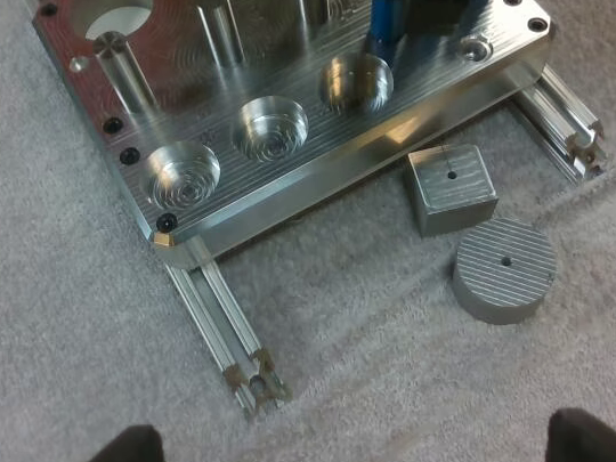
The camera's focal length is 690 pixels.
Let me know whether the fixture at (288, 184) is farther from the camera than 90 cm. no
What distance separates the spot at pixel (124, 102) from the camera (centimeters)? 37.1
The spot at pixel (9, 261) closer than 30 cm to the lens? no
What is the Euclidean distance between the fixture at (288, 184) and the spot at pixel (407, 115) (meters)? 0.073
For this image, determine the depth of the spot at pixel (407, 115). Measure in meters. 0.366
